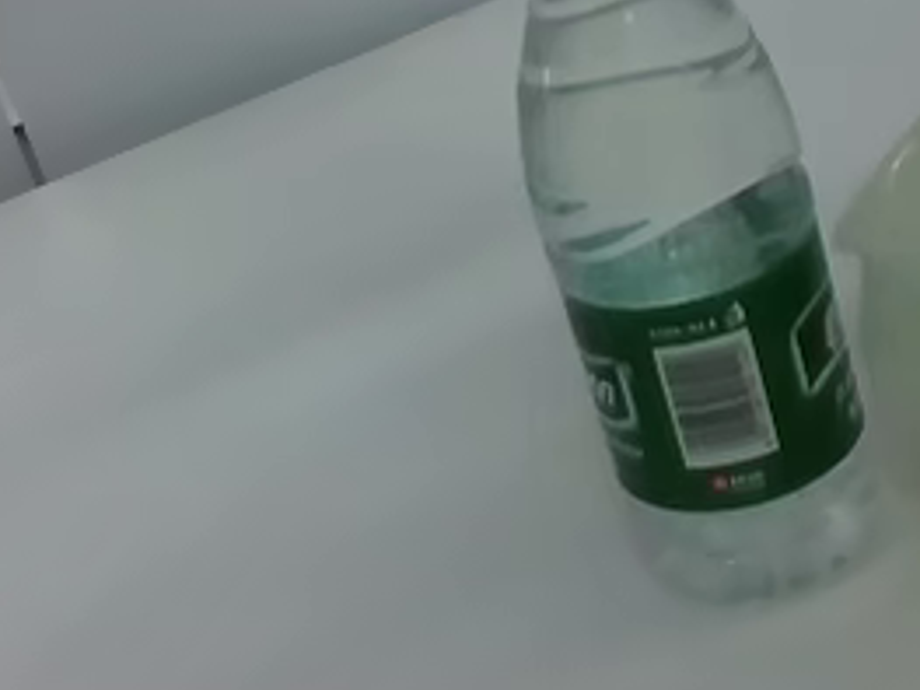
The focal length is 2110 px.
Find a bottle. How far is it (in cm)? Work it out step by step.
Pixel: (694, 271)
Edge pixels: (541, 236), (804, 166)
Span in pixels = sqrt((804 - 541)^2 + (236 - 166)^2) = 272 px
True span: about 5.9 cm
Distance from the camera = focal length * true span / span in pixels = 2110 * 5.9 / 272 = 45.8 cm
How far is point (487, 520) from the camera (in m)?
0.549
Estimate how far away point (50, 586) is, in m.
0.579
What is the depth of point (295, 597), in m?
0.541
